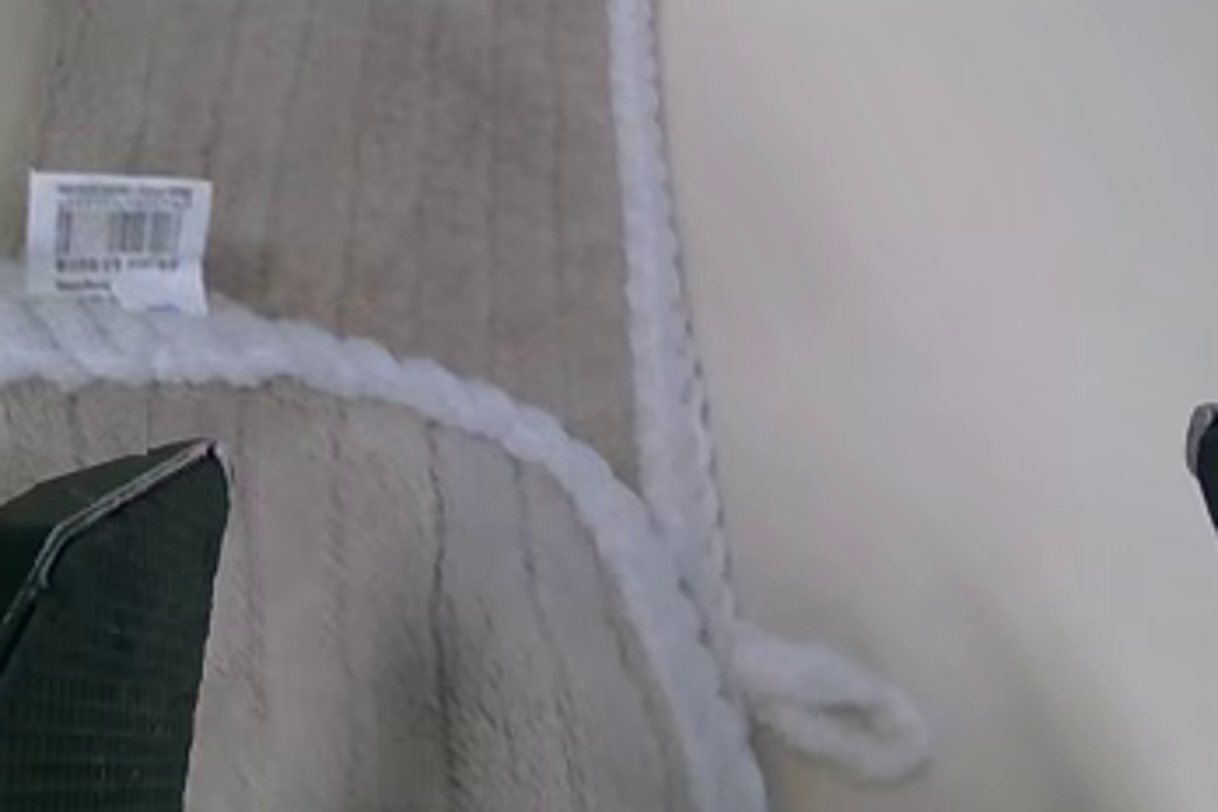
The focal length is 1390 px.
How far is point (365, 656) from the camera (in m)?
0.152
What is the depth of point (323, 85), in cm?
23.5
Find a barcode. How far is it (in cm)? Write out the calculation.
Pixel: (124, 236)
Edge pixels: (57, 241), (176, 241)
Span in pixels = 176 − 57 = 119 px
Real span ≈ 1.5 cm
Distance = focal length × real span / span in pixels = 1390 × 1.5 / 119 = 17.5 cm
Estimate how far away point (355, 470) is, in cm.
17.4
